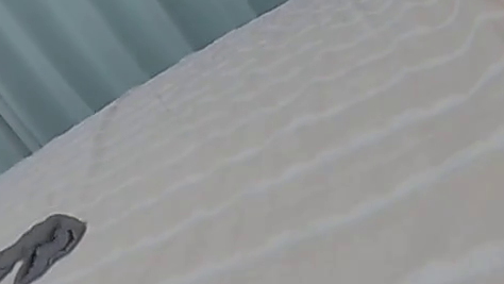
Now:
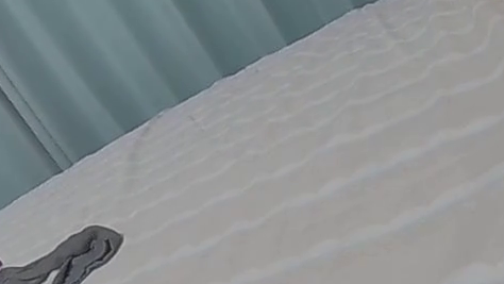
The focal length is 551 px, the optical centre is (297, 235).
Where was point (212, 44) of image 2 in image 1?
[181, 19]
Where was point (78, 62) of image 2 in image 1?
[45, 42]
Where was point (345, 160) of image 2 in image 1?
[307, 142]
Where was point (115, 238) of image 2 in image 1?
[78, 227]
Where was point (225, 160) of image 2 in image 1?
[189, 142]
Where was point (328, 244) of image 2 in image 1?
[286, 234]
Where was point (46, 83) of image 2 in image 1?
[13, 64]
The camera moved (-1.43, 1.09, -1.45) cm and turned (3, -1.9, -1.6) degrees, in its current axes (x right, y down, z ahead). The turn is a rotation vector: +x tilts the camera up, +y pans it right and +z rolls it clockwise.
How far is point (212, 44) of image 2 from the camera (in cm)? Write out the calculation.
Match in image 1: (181, 19)
Lens distortion: too large to triangulate
Estimated depth: about 141.5 cm
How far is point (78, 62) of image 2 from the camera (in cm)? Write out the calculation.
Match in image 1: (45, 42)
Lens distortion: too large to triangulate
Estimated depth: about 149.6 cm
